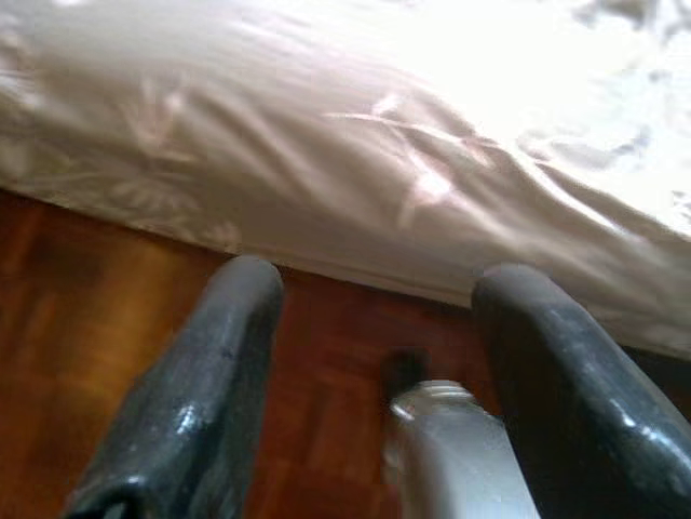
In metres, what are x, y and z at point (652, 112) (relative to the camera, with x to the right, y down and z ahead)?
(0.193, -0.094, 0.277)

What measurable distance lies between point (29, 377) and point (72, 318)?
0.149 m

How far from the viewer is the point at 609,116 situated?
276mm

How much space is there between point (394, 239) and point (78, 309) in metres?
0.824

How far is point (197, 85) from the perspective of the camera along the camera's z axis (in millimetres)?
285

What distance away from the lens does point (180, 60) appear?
28.3cm

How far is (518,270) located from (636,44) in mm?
279

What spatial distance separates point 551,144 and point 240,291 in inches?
10.04

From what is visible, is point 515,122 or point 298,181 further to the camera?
point 298,181

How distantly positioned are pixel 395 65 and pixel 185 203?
21.2cm

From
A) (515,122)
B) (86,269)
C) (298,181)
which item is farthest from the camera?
(86,269)

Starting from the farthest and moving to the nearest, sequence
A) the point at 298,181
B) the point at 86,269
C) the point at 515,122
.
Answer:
the point at 86,269 > the point at 298,181 > the point at 515,122

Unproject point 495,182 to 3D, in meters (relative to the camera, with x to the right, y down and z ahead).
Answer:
(0.092, -0.049, 0.278)

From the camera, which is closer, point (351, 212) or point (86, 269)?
point (351, 212)

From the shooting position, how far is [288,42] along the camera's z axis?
0.281 metres

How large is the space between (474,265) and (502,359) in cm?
23.4

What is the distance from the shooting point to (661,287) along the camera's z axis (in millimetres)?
294

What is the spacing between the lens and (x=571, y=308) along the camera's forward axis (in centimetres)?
7.4

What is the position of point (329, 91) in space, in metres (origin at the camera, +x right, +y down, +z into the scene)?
(-0.013, -0.108, 0.279)

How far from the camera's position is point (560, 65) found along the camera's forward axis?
278 mm

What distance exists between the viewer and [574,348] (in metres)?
0.066

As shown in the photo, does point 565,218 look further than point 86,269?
No

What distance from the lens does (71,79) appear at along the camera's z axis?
29.5 centimetres
